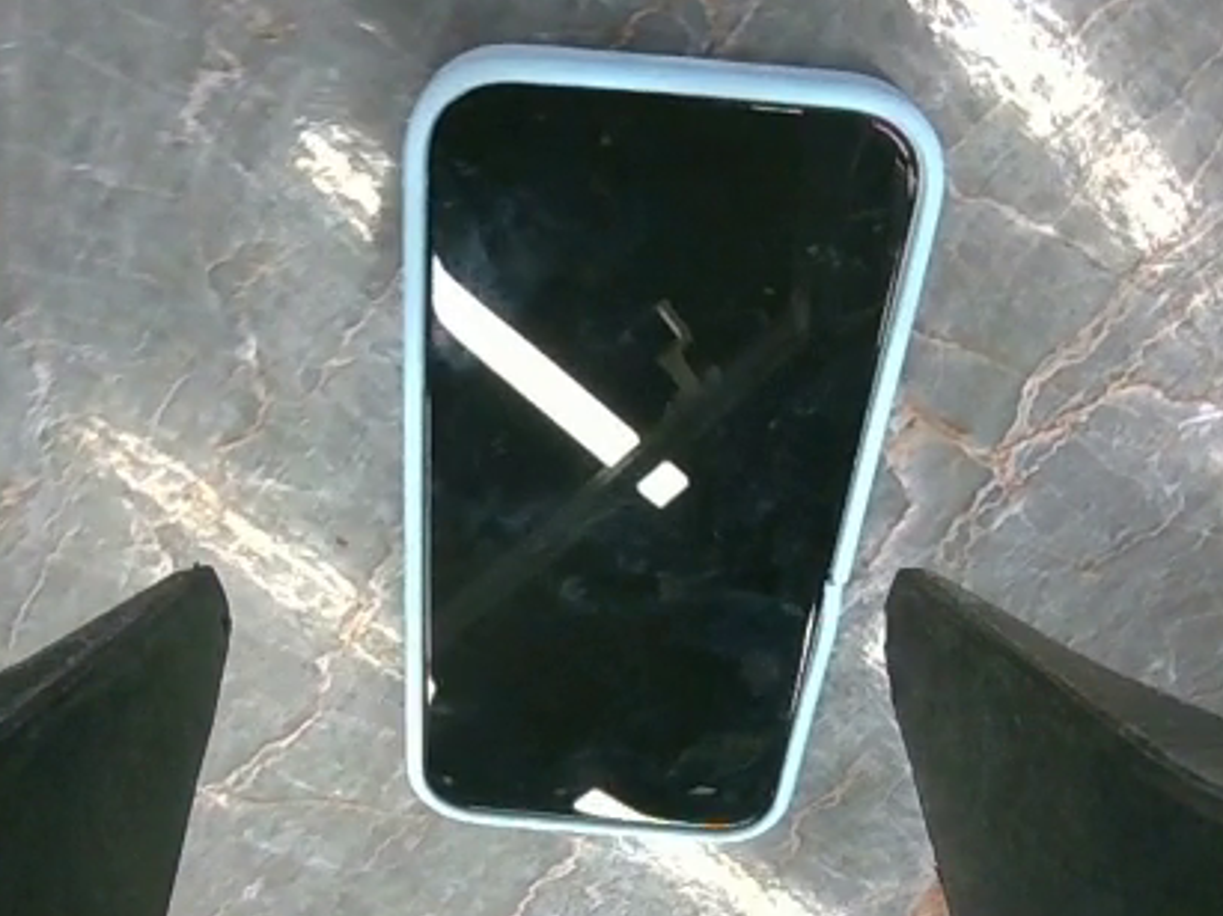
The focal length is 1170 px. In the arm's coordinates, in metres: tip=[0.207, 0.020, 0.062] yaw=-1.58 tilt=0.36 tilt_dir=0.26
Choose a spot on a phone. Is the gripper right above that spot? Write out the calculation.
Phone: pixel (665, 254)
Going straight down, the gripper lands at: (581, 427)
Offset right in the image ≈ 0.012 m
Offset up in the image ≈ 0.030 m
Image right, in the arm's axes = (cos(yaw), sin(yaw)) = (cos(-1.58), sin(-1.58)) = (-0.009, -1.000)
Image up, in the arm's axes = (-sin(yaw), cos(yaw)) = (1.000, -0.009)
Move = offset right · image right + offset up · image up = 0.012 · (-0.009, -1.000) + 0.030 · (1.000, -0.009) = (0.030, -0.012) m
New position = tip + move = (0.207, 0.020) + (0.030, -0.012) = (0.237, 0.008) m
Length of the move = √(0.030² + (-0.012)²) = 0.032 m
Lined up (within 0.02 m)? 0.032 ≥ 0.02, so no
